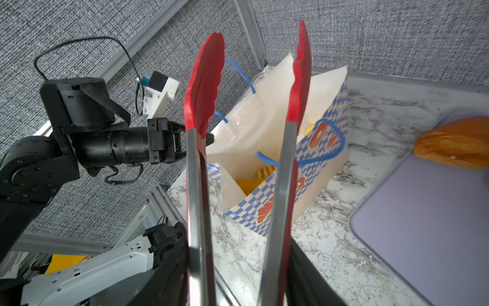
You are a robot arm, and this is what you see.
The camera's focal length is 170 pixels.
how much left or right till im lined up with the lilac plastic tray at (420, 222)
Measure in millimetres. Digits only. Count right as positive. +359
How far does the hand need to go straight ahead to be even with the lilac plastic tray at (420, 222) (millimetres)? Digits only. 183
